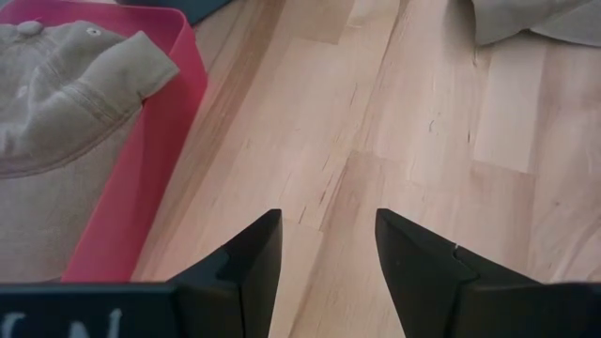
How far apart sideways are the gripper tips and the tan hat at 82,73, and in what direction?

From here, 0.150 m to the left.

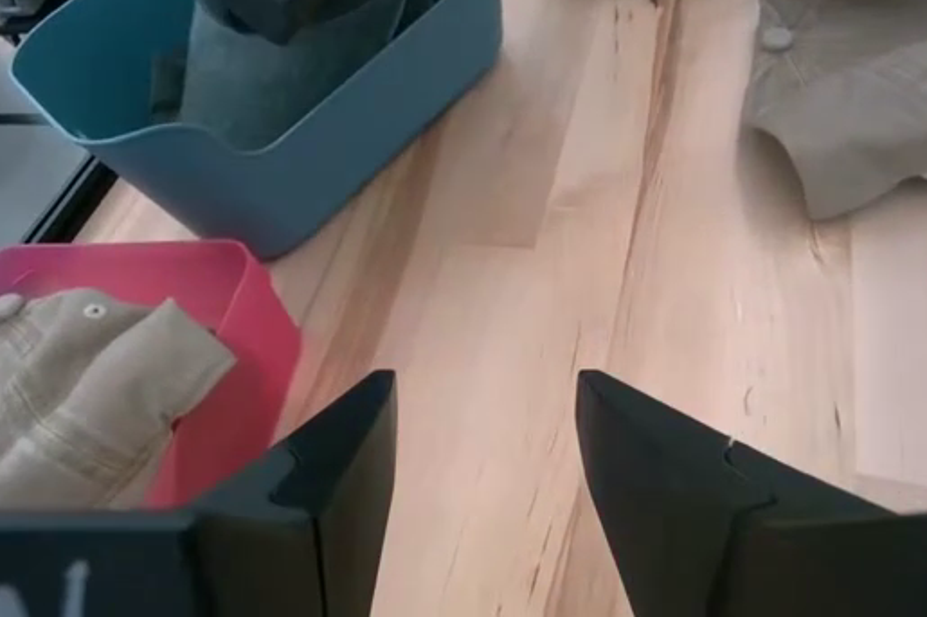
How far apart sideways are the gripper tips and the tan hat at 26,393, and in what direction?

From here, 0.156 m to the left.

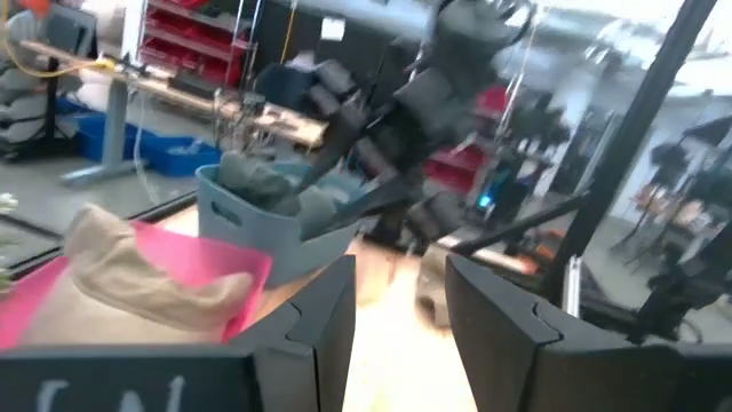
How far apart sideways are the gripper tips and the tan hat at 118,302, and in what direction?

From here, 0.197 m to the left.

